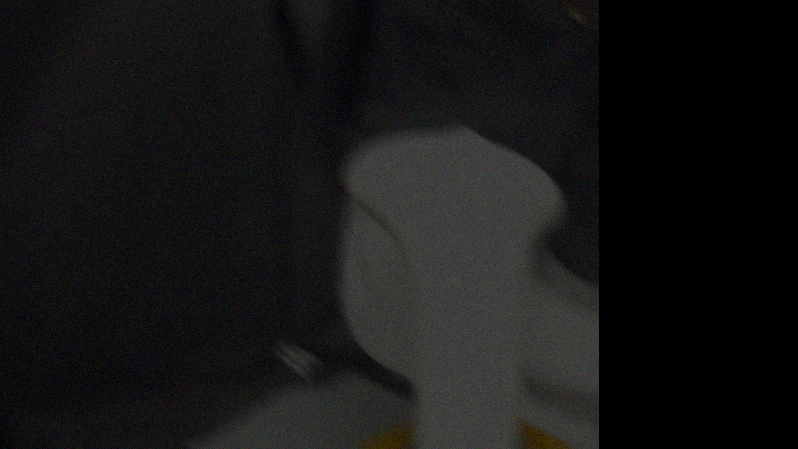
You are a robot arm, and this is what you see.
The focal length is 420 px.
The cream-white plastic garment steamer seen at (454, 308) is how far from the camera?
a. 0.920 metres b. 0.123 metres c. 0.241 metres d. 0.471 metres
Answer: b.
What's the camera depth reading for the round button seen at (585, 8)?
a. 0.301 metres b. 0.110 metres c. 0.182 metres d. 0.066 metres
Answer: c.
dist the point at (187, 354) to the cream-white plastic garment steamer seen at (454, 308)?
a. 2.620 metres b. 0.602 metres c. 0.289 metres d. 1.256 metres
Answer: d.
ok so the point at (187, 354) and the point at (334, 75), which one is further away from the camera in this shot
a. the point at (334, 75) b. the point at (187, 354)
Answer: b.
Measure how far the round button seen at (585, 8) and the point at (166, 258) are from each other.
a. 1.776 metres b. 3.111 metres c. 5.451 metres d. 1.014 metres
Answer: d.
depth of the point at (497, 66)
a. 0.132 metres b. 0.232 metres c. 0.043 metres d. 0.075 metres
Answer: b.
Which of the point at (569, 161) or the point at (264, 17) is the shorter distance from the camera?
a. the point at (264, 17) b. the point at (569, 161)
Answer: b.
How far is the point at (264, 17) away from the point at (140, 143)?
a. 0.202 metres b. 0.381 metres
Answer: b.
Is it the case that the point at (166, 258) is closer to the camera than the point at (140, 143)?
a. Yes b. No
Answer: b.
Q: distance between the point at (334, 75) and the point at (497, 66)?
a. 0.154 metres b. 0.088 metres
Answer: a.
